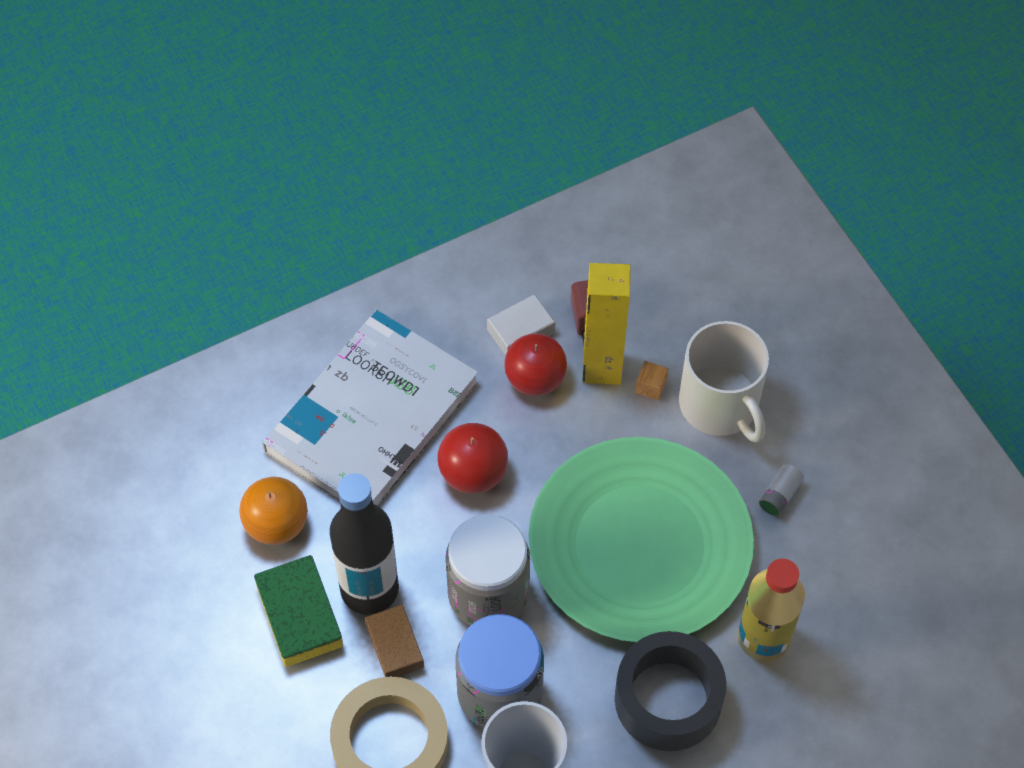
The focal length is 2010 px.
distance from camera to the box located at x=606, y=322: 204cm
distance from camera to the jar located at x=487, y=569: 193cm
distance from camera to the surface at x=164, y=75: 331cm
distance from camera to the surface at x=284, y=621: 199cm
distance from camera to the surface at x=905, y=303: 310cm
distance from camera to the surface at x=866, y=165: 323cm
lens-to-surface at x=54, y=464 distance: 211cm
